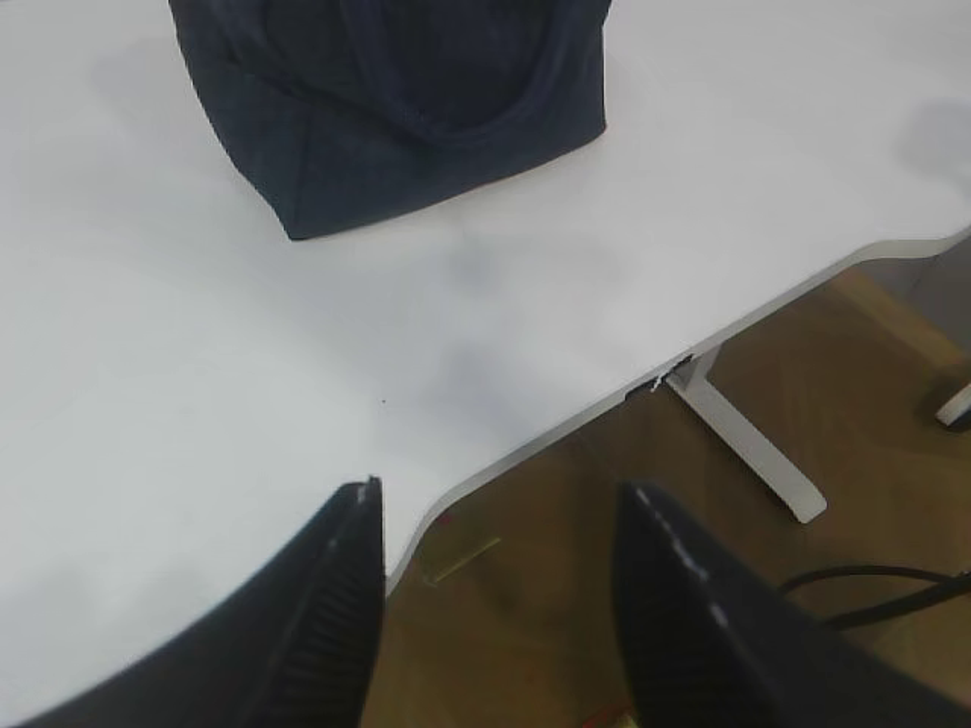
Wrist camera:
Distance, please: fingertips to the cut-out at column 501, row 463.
Approximately 20.0 centimeters

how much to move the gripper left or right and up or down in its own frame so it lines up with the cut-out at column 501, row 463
0.3 centimeters to the right, 9.2 centimeters down

